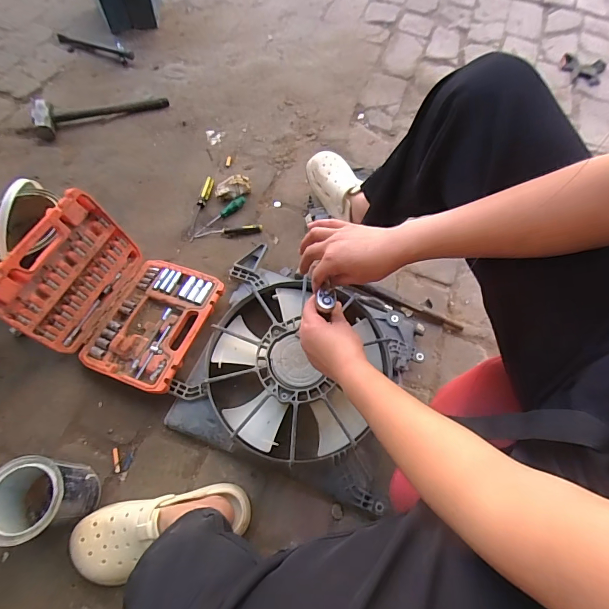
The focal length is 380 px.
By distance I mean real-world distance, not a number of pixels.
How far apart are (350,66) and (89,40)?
0.83 m

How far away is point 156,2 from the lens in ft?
4.24

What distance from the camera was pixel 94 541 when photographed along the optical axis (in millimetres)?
553

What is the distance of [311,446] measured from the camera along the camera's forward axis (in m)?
0.66

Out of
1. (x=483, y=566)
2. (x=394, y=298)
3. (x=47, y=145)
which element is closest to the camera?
(x=483, y=566)

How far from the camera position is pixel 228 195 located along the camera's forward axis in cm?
90.7

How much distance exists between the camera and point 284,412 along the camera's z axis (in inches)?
25.50

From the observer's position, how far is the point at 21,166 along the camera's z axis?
0.95 m

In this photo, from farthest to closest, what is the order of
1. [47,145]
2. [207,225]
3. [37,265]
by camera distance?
[47,145] → [207,225] → [37,265]

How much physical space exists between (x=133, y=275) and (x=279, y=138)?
1.774ft

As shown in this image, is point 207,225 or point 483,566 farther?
point 207,225

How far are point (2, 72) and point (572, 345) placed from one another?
154.5 centimetres

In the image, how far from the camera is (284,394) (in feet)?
2.09

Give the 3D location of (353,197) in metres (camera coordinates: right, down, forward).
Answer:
(0.104, -0.226, 0.806)

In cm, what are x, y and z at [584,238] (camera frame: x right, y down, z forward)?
(25.9, -6.1, 35.0)

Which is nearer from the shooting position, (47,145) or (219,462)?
(219,462)

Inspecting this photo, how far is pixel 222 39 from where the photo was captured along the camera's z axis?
1.23 meters

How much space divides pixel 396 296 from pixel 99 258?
0.59m

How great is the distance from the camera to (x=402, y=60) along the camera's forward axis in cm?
120.9

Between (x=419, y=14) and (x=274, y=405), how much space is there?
4.670 ft

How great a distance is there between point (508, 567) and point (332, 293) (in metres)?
0.34

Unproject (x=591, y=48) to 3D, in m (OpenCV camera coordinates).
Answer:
(0.946, -0.844, 1.252)

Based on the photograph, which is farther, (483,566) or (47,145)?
(47,145)
